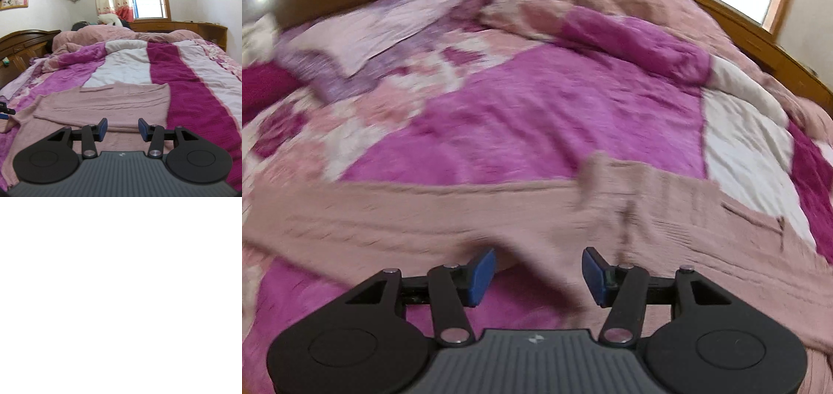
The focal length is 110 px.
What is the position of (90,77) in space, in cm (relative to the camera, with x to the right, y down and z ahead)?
(-15.7, -7.2, 52.8)

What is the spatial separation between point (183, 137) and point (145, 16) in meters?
3.066

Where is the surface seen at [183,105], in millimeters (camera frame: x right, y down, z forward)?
(157, 33, 257)

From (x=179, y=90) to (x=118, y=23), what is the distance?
2.221 m

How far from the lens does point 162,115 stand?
0.235 meters

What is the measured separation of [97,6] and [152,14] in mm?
1400

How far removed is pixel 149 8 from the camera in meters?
2.210

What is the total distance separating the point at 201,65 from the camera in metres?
0.416

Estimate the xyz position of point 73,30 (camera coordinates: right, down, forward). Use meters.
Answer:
(-1.167, -1.475, 2.168)

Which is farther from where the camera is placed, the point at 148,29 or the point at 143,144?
the point at 148,29

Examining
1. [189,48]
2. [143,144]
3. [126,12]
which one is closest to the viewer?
[143,144]

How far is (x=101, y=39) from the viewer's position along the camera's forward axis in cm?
106.4

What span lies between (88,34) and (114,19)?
4.387ft

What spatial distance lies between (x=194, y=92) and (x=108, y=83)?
1.021 feet

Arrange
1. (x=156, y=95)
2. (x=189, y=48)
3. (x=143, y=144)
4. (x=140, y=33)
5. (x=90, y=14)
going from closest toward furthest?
(x=143, y=144), (x=156, y=95), (x=189, y=48), (x=140, y=33), (x=90, y=14)

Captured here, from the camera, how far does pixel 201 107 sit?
234 millimetres

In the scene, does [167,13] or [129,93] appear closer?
[129,93]

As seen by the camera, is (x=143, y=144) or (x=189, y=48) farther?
(x=189, y=48)

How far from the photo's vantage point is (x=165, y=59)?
544mm

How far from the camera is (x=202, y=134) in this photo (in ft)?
0.560

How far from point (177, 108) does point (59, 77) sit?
674 mm

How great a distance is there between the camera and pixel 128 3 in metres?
1.943

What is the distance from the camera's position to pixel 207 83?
307 millimetres
